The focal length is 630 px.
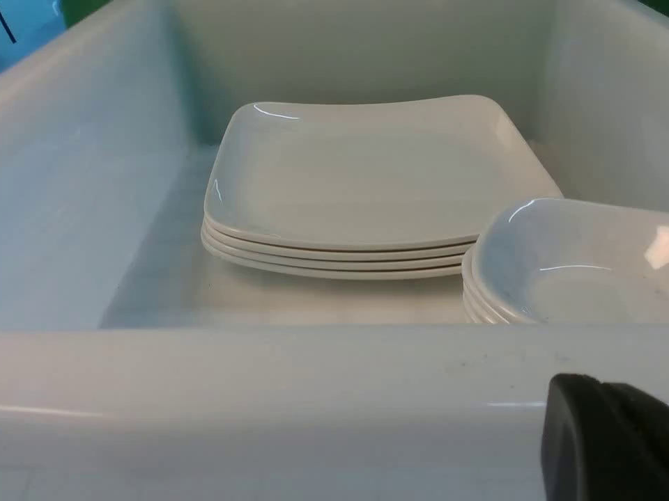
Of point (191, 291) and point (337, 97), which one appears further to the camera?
point (337, 97)

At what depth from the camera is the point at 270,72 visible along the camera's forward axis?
57.8 centimetres

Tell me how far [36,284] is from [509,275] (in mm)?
242

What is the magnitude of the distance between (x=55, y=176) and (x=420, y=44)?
13.24 inches

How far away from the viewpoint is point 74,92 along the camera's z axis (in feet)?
1.268

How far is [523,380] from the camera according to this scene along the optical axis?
133 mm

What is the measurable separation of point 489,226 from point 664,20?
0.202m

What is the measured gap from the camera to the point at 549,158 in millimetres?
550

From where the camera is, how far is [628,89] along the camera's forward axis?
409 mm

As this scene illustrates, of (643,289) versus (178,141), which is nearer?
(643,289)

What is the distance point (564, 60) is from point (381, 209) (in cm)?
22.0

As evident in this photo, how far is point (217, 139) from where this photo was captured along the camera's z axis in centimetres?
61.3

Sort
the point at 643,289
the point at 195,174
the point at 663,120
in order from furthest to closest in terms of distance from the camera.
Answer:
the point at 195,174 → the point at 663,120 → the point at 643,289

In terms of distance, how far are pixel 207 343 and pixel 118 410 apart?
24 mm

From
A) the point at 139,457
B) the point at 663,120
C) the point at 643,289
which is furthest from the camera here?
the point at 663,120

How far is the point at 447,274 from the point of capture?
1.231 ft

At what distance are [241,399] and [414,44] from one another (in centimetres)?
48.7

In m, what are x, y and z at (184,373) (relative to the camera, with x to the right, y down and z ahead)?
(-0.033, 0.027, 0.139)

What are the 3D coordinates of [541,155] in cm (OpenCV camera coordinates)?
(18.6, -8.6, 56.3)

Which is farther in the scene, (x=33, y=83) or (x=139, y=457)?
(x=33, y=83)

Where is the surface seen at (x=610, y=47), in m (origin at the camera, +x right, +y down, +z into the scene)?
(0.194, -0.143, 0.438)

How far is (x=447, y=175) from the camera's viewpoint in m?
0.475

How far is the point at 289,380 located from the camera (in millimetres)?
135
